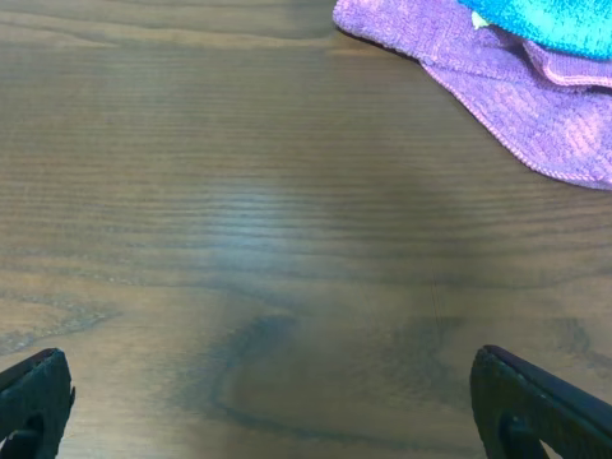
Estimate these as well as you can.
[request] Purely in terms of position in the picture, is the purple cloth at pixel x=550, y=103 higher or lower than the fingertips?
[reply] Higher.
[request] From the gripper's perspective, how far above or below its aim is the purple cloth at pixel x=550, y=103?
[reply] Up: 3.6 centimetres.
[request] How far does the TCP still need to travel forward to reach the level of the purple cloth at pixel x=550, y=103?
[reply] 19.2 centimetres.
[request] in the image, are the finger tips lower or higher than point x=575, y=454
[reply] Higher.
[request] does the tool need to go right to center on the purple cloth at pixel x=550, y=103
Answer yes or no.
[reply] Yes.
